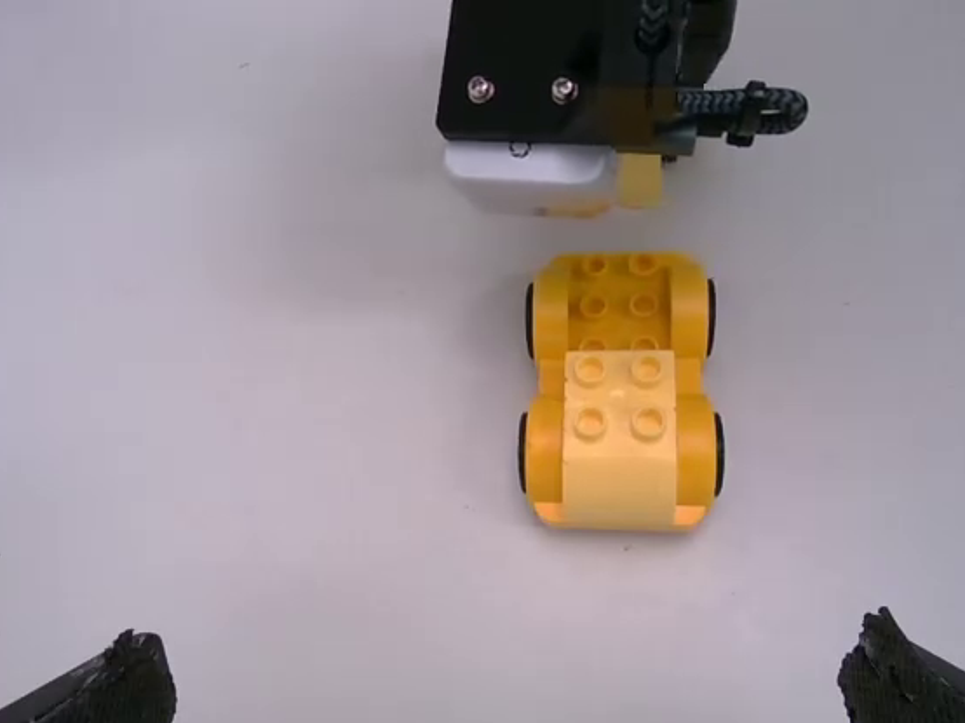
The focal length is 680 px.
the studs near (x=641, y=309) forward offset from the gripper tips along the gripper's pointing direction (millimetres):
146
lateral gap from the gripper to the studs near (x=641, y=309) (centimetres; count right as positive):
+4.7
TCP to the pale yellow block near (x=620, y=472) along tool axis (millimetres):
96
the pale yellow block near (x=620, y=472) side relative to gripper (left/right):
right
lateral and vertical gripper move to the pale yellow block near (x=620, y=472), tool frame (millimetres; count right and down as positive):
[+35, +24]
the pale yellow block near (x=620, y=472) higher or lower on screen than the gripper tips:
higher
